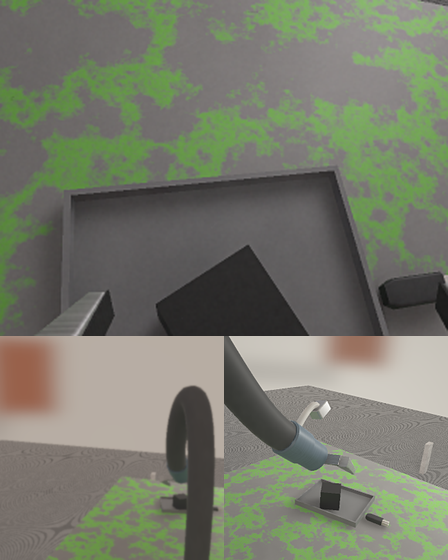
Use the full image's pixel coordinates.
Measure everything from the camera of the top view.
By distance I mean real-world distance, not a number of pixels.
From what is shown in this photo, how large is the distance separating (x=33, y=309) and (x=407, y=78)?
30.7 cm

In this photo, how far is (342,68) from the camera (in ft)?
1.028

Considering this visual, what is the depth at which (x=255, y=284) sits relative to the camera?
180mm

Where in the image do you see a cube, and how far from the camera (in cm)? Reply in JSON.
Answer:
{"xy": [230, 327], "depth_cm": 17.1}

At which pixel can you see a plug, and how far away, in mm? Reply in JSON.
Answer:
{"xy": [414, 289], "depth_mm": 226}

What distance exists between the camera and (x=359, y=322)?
22.4cm

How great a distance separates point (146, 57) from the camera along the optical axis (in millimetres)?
293

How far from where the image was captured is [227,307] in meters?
0.174

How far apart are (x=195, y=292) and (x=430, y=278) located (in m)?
0.148

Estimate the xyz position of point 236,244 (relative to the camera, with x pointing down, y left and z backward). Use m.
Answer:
(0.045, -0.008, -0.236)

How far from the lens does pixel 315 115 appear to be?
28.9 cm

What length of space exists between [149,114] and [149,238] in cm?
8.6

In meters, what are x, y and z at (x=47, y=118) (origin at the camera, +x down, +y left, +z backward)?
(-0.031, 0.109, -0.262)

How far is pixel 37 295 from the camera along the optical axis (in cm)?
21.6

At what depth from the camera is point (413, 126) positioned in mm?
296

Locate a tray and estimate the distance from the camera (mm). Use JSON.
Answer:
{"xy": [190, 238], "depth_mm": 235}
